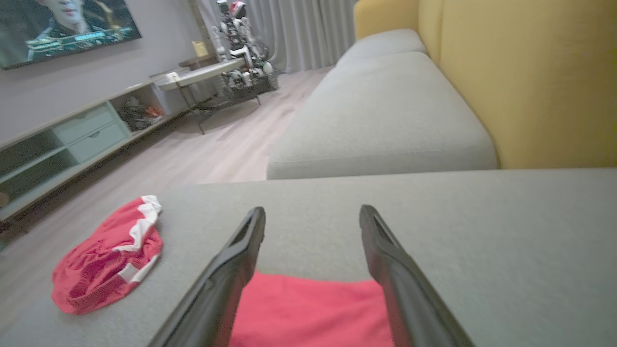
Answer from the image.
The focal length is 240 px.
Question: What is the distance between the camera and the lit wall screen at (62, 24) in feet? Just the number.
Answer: 5.7

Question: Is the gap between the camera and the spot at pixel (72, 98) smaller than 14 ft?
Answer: yes

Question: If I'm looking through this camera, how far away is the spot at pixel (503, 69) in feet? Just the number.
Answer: 1.6

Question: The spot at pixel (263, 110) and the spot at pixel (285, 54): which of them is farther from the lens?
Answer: spot at pixel (285, 54)

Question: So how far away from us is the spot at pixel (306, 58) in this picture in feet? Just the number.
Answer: 11.5

